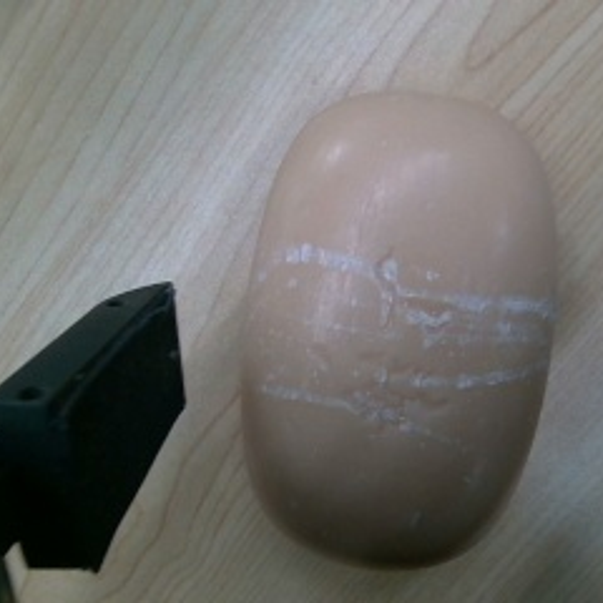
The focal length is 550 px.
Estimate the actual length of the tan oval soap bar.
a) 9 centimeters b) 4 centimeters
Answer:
a)
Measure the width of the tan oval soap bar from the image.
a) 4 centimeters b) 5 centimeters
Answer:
b)
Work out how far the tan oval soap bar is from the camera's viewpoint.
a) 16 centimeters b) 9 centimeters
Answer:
b)
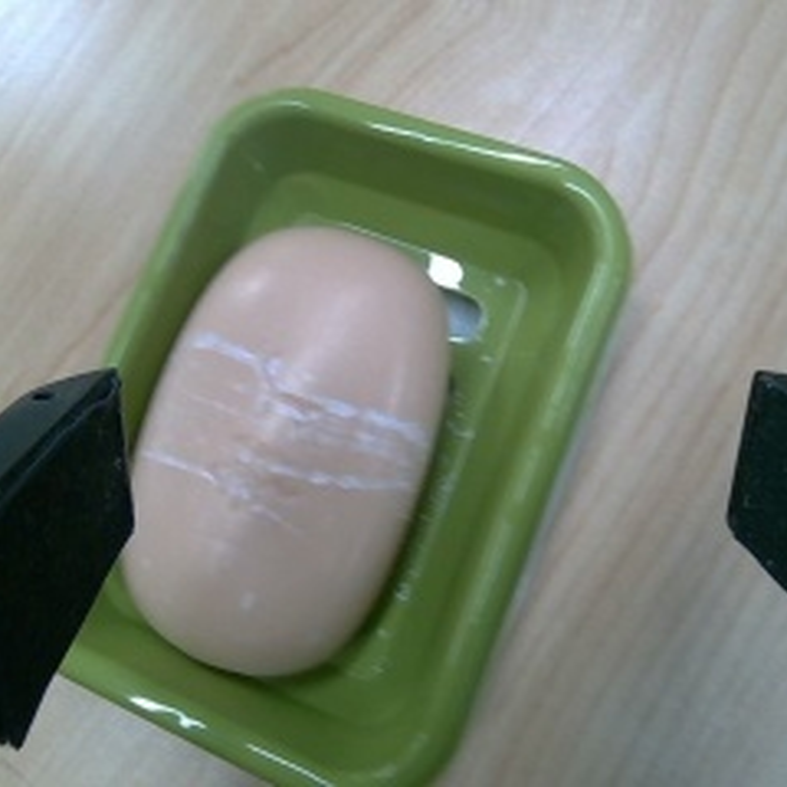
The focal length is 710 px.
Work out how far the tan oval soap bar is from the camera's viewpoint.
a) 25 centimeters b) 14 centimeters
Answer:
b)
